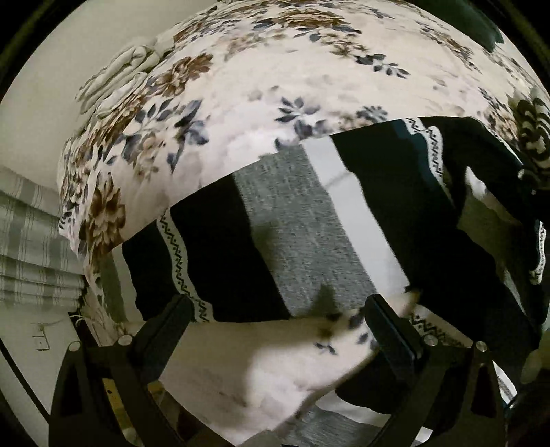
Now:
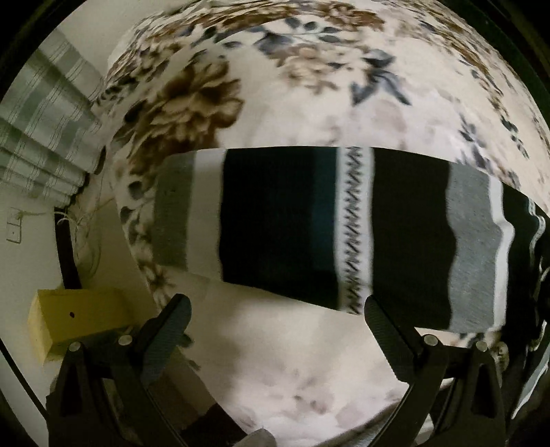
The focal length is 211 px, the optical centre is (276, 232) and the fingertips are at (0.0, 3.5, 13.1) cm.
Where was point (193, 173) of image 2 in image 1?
[114, 263]
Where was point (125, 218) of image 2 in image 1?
[100, 302]
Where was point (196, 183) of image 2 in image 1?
[117, 268]
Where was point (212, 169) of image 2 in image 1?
[120, 257]
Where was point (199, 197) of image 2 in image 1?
[120, 276]
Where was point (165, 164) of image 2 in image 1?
[103, 262]
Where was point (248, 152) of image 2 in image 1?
[129, 242]
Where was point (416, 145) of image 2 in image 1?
[210, 177]
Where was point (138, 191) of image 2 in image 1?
[100, 283]
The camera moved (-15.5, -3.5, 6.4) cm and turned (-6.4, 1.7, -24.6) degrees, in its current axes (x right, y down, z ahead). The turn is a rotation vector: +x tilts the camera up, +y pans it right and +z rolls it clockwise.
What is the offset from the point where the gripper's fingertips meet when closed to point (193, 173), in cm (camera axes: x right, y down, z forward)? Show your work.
In image 1: (114, 263)
Lens distortion: too large to triangulate
Depth ≈ 15.5 cm
Right of the camera ≈ -6.7 cm
Down from the camera ≈ -4.8 cm
Offset = (right, down, depth) − fingertips = (-6.7, -4.8, 15.5) − (0.0, 3.5, 13.1) = (-6.7, -8.3, 2.4) cm
Between the fingers? no
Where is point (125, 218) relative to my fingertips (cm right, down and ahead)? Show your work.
In image 1: (100, 302)
Lens distortion: too large to triangulate
Depth ≈ 18.0 cm
Right of the camera ≈ -15.8 cm
Down from the camera ≈ -1.5 cm
Offset = (right, down, depth) − fingertips = (-15.8, -1.5, 18.0) − (0.0, 3.5, 13.1) = (-15.8, -5.0, 4.9) cm
Between the fingers? no
